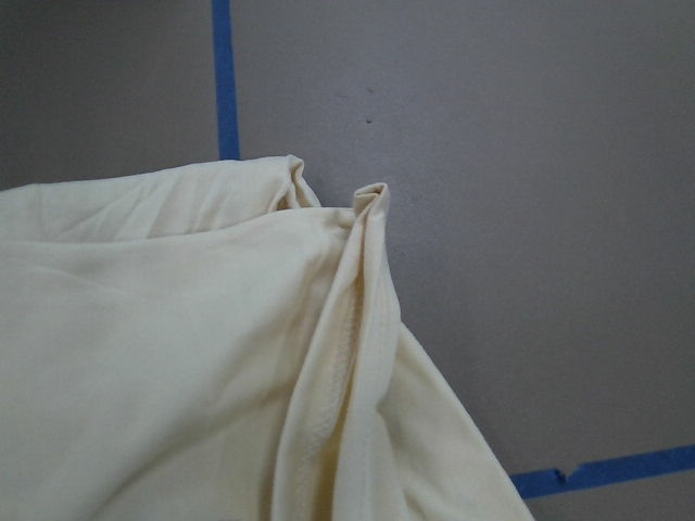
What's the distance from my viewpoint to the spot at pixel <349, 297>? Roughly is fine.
It's about 21 cm away.
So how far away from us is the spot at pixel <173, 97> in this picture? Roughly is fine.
Approximately 26 cm.
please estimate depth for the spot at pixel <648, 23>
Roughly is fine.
Close to 34 cm.
